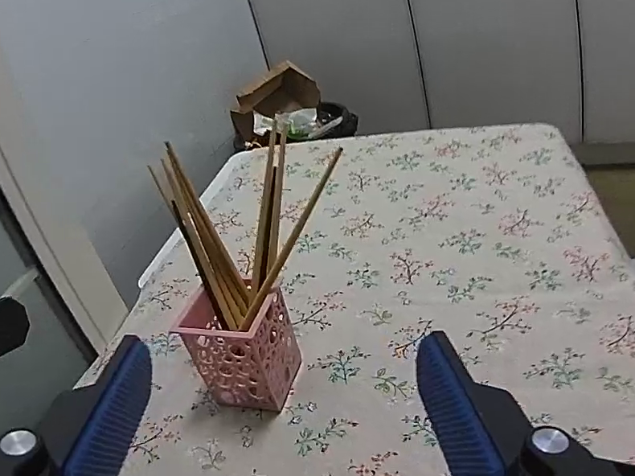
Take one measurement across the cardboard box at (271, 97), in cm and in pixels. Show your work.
Actual span ≈ 20.7 cm
Endpoints: (232, 118), (311, 78)
Span in the image = √((311 − 232)² + (118 − 78)²) = 89 px
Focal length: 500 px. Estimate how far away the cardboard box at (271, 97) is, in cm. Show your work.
Distance = focal length × actual span ÷ span in the image = 500 × 20.7 ÷ 89 = 116.3 cm
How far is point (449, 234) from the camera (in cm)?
57.5
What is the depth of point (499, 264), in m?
0.51
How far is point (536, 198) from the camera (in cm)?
58.3
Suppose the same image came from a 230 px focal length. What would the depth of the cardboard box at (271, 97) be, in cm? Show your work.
Distance = focal length × actual span ÷ span in the image = 230 × 20.7 ÷ 89 = 53.5 cm
